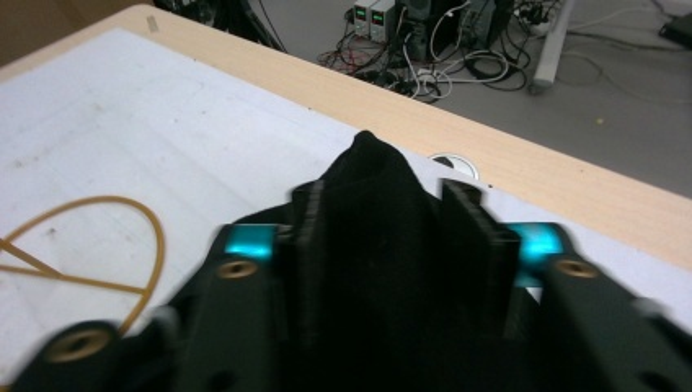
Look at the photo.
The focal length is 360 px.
1. how far is it the spot at pixel (188, 187) to the spot at pixel (325, 53)
Measure in metres.
1.54 meters
2. Need depth of the spot at pixel (18, 30) from the camera. Measure in metres.
1.47 meters
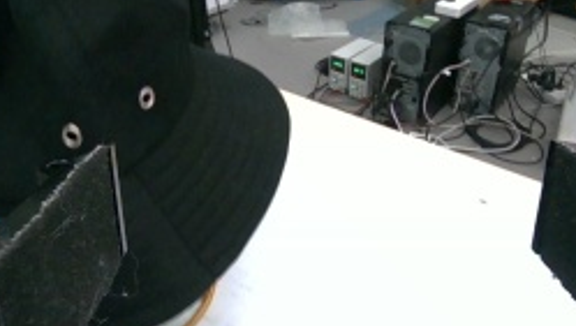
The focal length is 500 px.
3. how far is it the spot at pixel (98, 255) to the spot at pixel (260, 31)
Measure in metres.
2.66 meters
4. Need depth of the spot at pixel (21, 283) from the camera. Measure in metres.
0.07 meters
